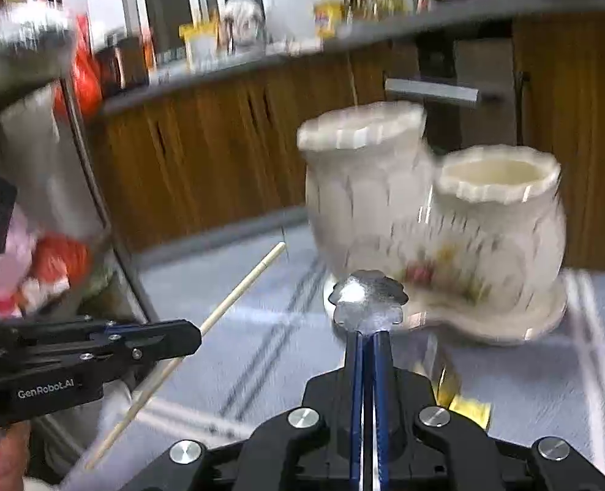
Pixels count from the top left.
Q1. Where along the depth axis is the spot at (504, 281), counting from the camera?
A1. 19.5 cm.

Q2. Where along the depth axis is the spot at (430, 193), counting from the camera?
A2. 21.6 cm.

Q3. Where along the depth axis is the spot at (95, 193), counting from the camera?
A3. 82.2 cm.

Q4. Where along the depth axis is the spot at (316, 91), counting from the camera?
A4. 147.9 cm.

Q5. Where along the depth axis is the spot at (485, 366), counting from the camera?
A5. 22.1 cm.

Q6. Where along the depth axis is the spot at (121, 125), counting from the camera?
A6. 141.2 cm.

